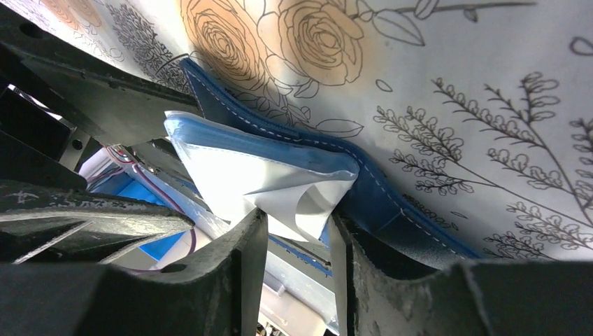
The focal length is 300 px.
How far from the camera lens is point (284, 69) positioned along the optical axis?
0.312 feet

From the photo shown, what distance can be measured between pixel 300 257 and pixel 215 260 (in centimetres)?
19.9

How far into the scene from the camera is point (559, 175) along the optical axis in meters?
0.07

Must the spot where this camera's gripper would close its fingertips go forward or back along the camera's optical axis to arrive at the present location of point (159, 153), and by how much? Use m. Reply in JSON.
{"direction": "forward", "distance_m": 0.170}

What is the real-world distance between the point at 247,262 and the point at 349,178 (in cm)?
4.4

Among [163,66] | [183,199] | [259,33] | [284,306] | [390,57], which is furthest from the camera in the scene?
[284,306]

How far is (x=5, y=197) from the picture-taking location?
9.8cm

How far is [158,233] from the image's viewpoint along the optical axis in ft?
0.41

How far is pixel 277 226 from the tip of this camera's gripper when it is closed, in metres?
0.01

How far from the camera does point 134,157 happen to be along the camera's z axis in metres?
0.43

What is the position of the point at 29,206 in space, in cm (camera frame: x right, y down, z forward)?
(-8.9, 1.1, 9.9)

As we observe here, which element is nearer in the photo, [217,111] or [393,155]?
[393,155]

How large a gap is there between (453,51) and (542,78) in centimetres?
1.6

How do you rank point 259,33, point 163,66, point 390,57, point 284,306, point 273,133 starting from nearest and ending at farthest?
1. point 390,57
2. point 259,33
3. point 273,133
4. point 163,66
5. point 284,306

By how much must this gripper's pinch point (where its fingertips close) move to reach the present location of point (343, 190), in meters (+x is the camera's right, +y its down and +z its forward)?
(0.017, -0.011, -0.038)

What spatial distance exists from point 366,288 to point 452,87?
0.154 feet

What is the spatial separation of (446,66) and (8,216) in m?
0.13

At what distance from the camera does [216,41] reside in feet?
0.35

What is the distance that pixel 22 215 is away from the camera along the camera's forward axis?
9.8 centimetres

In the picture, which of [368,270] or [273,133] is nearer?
[368,270]

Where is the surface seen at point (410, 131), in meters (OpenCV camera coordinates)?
(0.030, -0.011, 0.083)

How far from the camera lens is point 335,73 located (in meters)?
0.08

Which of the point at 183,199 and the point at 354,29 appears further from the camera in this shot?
the point at 183,199

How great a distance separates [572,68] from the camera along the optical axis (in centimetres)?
5.0

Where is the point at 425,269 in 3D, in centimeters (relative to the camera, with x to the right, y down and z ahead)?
(2.9, 2.2, 6.9)

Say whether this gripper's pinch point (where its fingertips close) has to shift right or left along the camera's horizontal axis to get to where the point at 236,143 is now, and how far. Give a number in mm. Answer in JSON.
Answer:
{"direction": "left", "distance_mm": 23}
